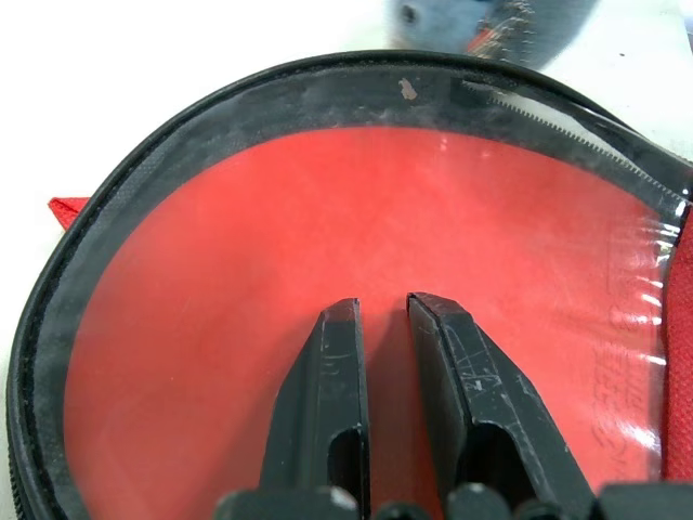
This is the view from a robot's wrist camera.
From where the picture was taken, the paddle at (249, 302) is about 10.8 cm away.
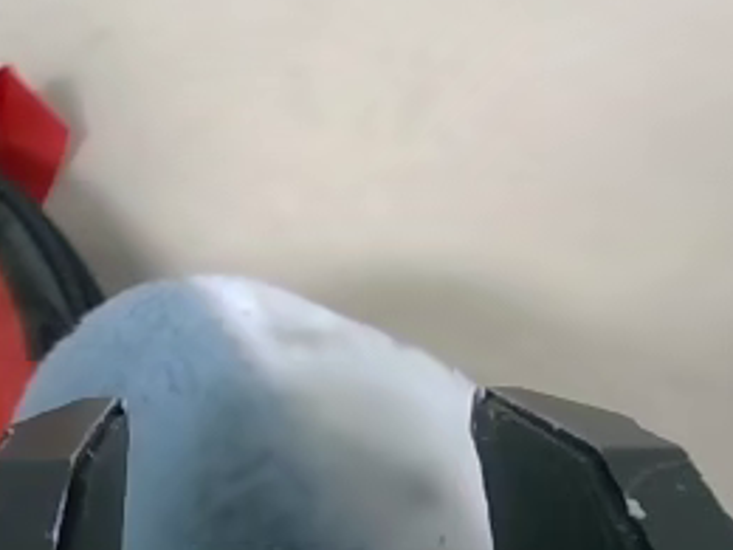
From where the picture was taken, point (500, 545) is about 9.6 cm away.
